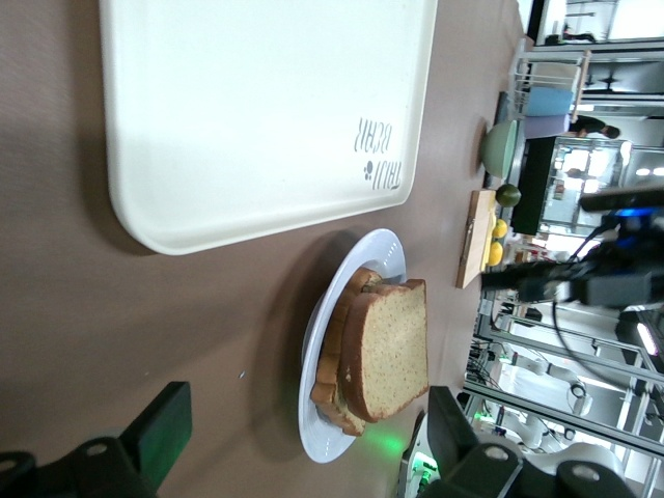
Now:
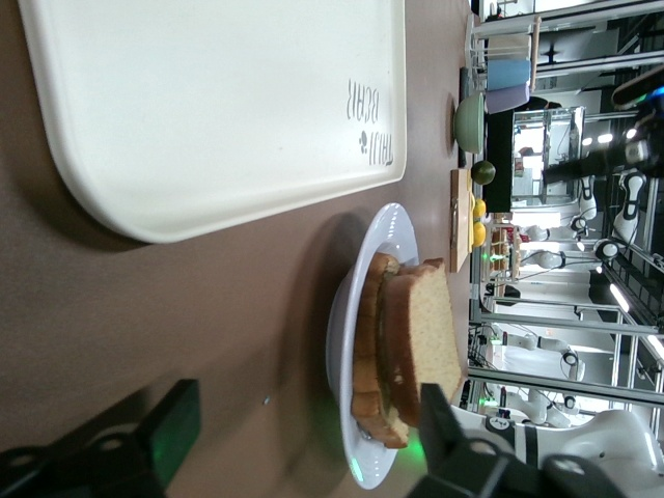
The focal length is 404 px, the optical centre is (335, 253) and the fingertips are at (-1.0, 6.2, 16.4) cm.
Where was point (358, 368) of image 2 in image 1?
[324, 363]
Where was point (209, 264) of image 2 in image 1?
[207, 268]
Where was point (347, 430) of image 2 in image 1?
[302, 409]
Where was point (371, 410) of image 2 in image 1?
[326, 398]
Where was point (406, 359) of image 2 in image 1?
[355, 362]
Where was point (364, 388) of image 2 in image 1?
[325, 380]
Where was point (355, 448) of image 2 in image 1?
[308, 425]
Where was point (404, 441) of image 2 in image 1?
[358, 430]
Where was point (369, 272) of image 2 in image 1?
[349, 284]
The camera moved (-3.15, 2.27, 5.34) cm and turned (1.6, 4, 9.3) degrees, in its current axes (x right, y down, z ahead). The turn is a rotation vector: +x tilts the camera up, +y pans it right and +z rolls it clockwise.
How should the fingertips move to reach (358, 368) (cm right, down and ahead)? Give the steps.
In image 1: (324, 363)
Lens distortion: small
With the camera's turn undone = (324, 363) rotated by (-1.6, -4, -9.3) degrees = (315, 378)
Shift in x = 315 - 358 = -43 px
Pixels from centre = 315 - 335 = -20 px
Depth = (focal length * move right - pixels from centre * move ahead) / shift = (404 * (-3.15) - (-20) * 5.34) / (-43) = (-1272.6 - (-106.8)) / (-43) = -1165.8 / (-43) = 27.1 cm
Right of the camera = (x - centre x) * depth / focal length = (358 - 335) * 27.1 / 404 = 1.5 cm
Down from the camera = (y - centre y) * depth / focal length = (368 - 253) * 27.1 / 404 = 7.7 cm
Offset = (right, down, depth) - fingertips = (1.5, 7.7, 27.1) - (-1.0, 6.2, 16.4) = (2.5, 1.5, 10.7) cm
Between the fingers? no
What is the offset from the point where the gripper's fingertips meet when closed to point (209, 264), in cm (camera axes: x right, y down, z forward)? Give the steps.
In image 1: (207, 268)
Lens distortion: small
With the camera's turn undone = (207, 268) rotated by (-1.6, -4, -9.3) degrees = (180, 303)
Shift in y = 303 - 264 = 39 px
Pixels from centre = 303 - 253 = 50 px
Depth = (focal length * move down - pixels from centre * move ahead) / shift = (404 * 2.27 - 50 * 5.34) / 39 = (917.08 - 267) / 39 = 650.08 / 39 = 16.7 cm
Right of the camera = (x - centre x) * depth / focal length = (209 - 335) * 16.7 / 404 = -5.2 cm
Down from the camera = (y - centre y) * depth / focal length = (264 - 253) * 16.7 / 404 = 0.5 cm
Offset = (right, down, depth) - fingertips = (-5.2, 0.5, 16.7) - (-1.0, 6.2, 16.4) = (-4.2, -5.7, 0.3) cm
Between the fingers? no
